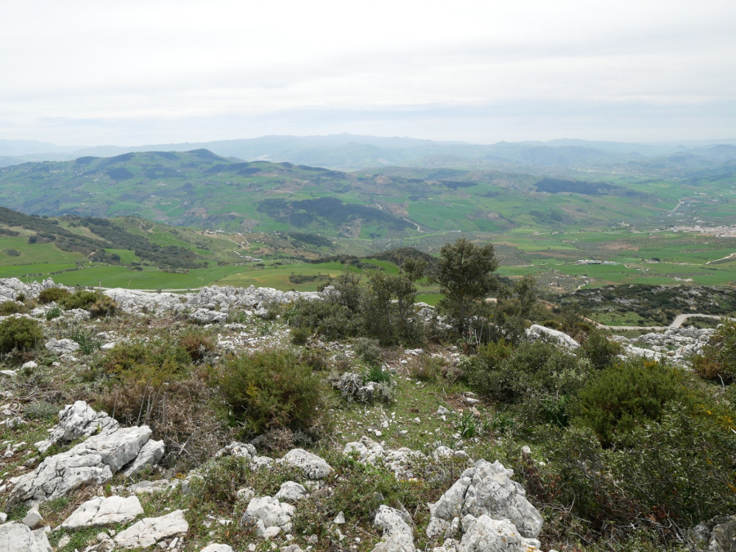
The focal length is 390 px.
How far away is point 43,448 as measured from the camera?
24.5ft

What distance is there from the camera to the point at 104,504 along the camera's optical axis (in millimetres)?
5974

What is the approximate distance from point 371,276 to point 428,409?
32.6 feet

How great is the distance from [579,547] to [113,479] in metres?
7.74

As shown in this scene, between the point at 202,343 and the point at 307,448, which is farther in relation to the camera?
the point at 202,343

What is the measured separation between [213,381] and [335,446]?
3879 mm

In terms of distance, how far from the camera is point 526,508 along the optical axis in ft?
20.5

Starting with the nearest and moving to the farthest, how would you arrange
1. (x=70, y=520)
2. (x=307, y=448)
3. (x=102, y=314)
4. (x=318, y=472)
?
(x=70, y=520), (x=318, y=472), (x=307, y=448), (x=102, y=314)

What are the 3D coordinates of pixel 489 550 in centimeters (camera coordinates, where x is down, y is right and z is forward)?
(356, 153, 523)

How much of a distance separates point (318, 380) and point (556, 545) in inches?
244

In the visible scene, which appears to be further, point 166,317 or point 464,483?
point 166,317

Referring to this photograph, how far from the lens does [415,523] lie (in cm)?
641

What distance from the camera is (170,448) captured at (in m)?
7.97

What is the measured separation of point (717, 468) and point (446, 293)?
1553 cm

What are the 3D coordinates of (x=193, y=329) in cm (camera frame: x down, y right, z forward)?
(250, -812, 1728)

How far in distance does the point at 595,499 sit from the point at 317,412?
19.5ft

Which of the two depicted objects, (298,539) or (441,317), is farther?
(441,317)

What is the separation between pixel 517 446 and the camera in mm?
8052

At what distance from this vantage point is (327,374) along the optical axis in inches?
536

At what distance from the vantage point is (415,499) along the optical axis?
6814 millimetres

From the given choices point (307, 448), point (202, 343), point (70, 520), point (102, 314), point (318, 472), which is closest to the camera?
point (70, 520)

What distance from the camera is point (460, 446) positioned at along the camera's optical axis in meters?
9.50

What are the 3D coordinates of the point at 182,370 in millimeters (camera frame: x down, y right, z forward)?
(2869, -5584, 11178)
